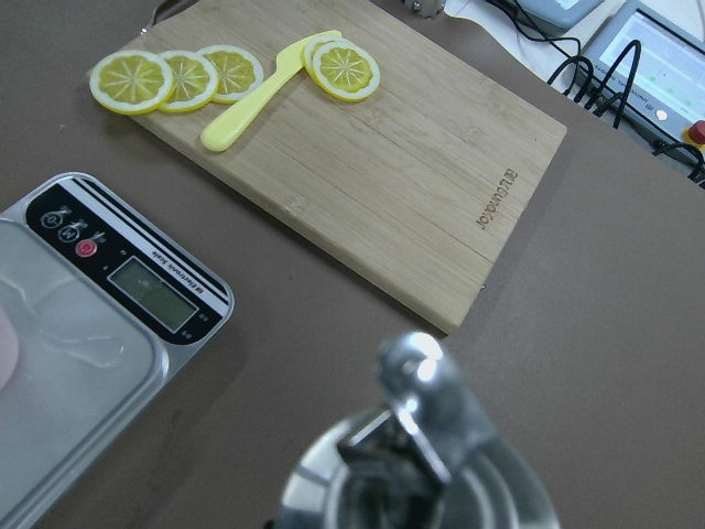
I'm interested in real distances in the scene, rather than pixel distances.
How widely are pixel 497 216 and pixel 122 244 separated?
270mm

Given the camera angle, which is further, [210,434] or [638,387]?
[638,387]

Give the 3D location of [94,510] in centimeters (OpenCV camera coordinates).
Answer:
(-14.0, 13.3, 27.3)

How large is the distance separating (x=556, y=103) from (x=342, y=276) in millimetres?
293

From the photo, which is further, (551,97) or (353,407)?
(551,97)

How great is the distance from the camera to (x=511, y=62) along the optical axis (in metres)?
0.50

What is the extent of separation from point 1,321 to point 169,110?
19.1 cm

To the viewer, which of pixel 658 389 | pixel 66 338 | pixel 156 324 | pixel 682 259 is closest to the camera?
pixel 66 338

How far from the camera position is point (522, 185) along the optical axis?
418mm

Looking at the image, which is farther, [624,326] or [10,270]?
[624,326]

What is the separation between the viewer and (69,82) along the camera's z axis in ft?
1.26

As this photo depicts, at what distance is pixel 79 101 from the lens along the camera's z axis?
378mm

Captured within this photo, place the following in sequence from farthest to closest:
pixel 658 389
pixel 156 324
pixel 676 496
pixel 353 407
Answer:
pixel 658 389, pixel 676 496, pixel 353 407, pixel 156 324

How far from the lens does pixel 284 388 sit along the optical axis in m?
0.32

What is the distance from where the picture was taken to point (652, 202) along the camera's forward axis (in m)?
0.47

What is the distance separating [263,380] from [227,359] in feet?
0.09

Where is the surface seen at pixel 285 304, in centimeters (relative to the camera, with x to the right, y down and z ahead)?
(-4.6, 2.8, 34.7)

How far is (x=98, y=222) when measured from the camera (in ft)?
1.05

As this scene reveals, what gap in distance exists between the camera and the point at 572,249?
1.387 feet

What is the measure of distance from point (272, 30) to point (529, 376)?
1.132ft

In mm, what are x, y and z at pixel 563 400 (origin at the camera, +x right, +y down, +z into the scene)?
(149, 98, 363)

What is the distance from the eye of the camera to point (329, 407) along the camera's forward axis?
32.4 cm

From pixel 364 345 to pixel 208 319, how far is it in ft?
0.34
